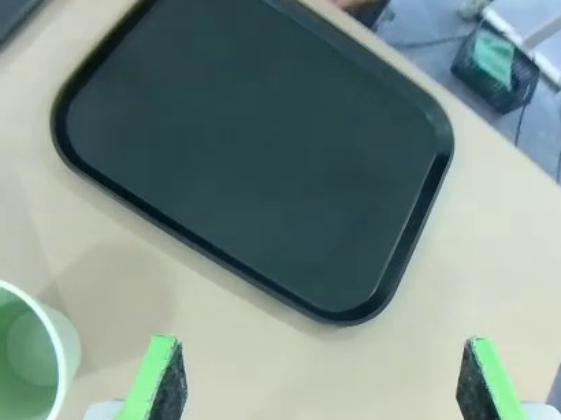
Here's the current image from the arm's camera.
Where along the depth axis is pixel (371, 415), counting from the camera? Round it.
42 cm

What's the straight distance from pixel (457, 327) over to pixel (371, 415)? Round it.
12 cm

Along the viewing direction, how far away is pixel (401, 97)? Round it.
50 cm

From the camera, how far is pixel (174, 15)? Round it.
44 cm

